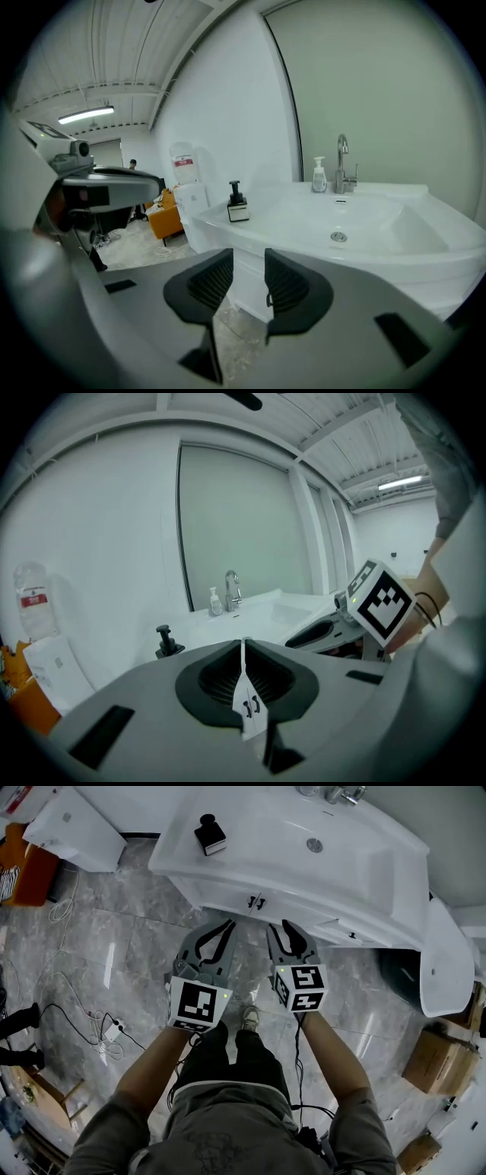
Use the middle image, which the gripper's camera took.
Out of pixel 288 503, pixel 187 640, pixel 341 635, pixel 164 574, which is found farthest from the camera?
pixel 288 503

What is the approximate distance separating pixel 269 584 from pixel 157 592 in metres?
0.944

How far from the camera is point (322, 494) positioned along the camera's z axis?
171.1 centimetres

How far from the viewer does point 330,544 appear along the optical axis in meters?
1.835

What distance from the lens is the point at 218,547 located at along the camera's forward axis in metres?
0.894

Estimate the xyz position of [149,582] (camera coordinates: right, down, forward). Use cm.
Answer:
(-52.9, -2.2, 54.9)

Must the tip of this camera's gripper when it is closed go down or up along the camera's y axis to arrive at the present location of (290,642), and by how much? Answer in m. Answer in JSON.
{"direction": "down", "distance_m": 0.047}

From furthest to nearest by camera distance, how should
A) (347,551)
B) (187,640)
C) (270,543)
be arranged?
(347,551) → (270,543) → (187,640)

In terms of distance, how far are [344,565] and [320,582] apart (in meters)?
1.061

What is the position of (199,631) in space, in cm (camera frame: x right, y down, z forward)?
(-22.7, 23.8, 56.4)

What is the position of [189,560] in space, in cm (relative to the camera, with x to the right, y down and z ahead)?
(-40.2, -19.2, 79.5)

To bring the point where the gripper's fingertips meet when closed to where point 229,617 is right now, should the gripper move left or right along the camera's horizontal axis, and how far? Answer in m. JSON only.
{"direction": "left", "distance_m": 0.087}

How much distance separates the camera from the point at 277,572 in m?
1.182

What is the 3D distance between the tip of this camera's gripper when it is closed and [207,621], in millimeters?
583

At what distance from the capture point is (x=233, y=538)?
95.4cm

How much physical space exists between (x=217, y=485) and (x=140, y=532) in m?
0.809

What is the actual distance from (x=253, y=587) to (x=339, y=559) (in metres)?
2.047

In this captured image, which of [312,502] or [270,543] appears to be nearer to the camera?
[270,543]

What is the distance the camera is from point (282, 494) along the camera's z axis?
1.232 metres

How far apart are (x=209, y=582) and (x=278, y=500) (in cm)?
130.5

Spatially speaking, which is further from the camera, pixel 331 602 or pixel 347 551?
pixel 347 551

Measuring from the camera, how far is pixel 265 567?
3.640 ft

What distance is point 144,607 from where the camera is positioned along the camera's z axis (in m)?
0.536

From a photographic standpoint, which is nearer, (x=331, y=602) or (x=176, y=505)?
(x=331, y=602)

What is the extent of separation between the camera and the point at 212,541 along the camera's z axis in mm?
870

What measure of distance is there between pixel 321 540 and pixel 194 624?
5.924 ft

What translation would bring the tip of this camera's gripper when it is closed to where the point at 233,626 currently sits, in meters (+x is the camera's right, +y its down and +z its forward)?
(-0.066, 0.177, 0.521)
